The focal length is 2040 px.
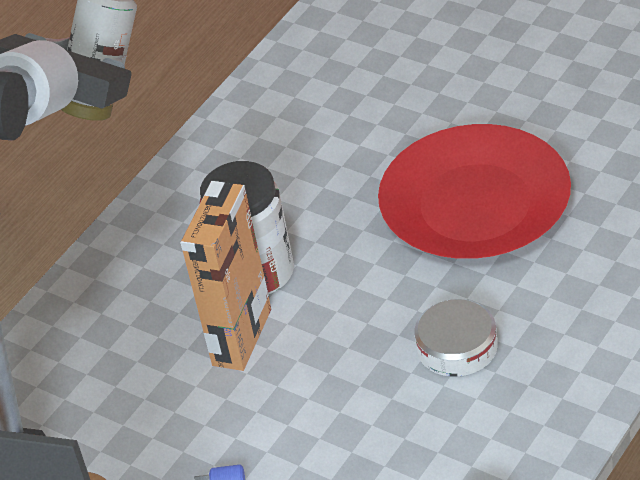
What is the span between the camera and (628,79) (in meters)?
2.399

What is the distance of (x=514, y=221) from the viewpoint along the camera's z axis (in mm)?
2254

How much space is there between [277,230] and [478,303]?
229 millimetres

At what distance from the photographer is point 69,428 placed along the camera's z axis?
2.132 meters

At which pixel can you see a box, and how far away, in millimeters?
[226, 275], 2067 millimeters

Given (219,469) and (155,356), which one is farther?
(155,356)

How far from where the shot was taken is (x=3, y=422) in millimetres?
1903

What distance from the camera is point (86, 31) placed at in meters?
2.055

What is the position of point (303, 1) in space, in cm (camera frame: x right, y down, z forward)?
(-2.1, -30.3, 258.3)

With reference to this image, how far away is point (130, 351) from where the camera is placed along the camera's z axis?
219.8cm

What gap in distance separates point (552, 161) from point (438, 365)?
319 millimetres

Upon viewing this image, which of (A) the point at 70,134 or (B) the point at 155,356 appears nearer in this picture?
(B) the point at 155,356

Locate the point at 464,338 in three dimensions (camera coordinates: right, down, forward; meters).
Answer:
(0.149, 0.102, 2.101)

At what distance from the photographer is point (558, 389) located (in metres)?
2.082

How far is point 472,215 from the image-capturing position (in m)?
2.269

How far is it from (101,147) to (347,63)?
1.356 meters

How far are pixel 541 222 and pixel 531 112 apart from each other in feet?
0.653

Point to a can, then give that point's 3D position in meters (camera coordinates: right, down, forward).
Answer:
(456, 337), at (0.141, 0.101, 2.104)

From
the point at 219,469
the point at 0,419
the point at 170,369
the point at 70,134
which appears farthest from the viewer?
the point at 70,134
